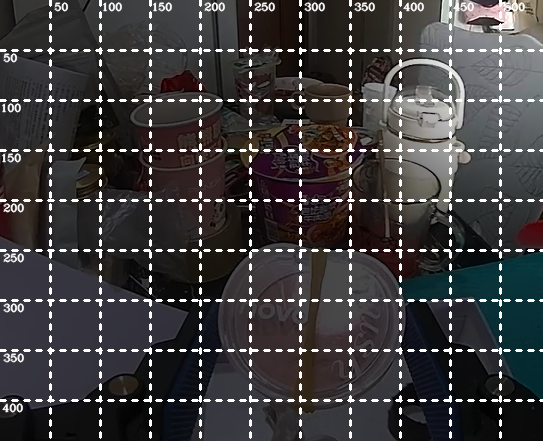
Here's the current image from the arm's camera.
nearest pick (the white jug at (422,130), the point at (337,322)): The point at (337,322)
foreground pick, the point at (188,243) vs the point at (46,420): The point at (46,420)
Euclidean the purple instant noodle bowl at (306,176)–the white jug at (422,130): 13.8 centimeters
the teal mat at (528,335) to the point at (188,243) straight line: 34.0 centimeters
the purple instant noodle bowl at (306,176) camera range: 39.2 centimeters
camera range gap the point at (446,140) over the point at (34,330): 19.8 centimeters
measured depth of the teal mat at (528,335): 30.9 centimeters
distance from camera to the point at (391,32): 222.4 centimeters
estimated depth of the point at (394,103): 42.3 centimeters
